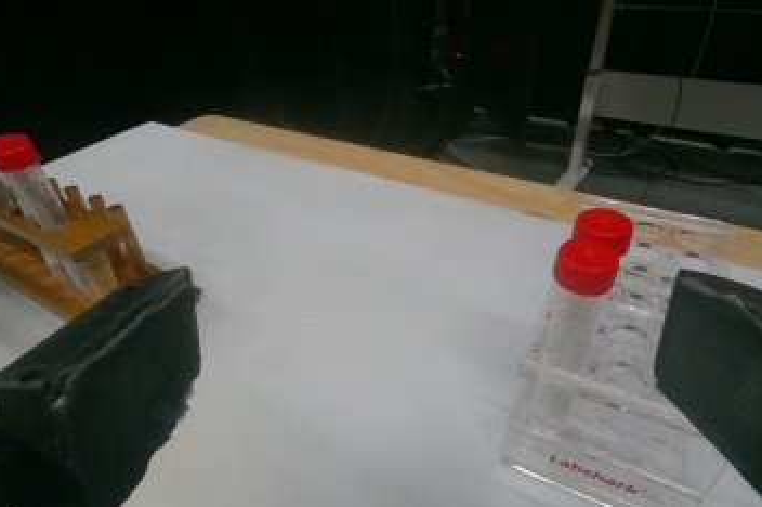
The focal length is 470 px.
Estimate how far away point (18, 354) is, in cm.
31.7
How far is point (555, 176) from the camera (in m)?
1.774
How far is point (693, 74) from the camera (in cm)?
163.8
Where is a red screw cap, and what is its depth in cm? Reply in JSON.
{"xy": [602, 224], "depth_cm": 17.8}
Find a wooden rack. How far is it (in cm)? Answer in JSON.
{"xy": [94, 243], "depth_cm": 26.8}
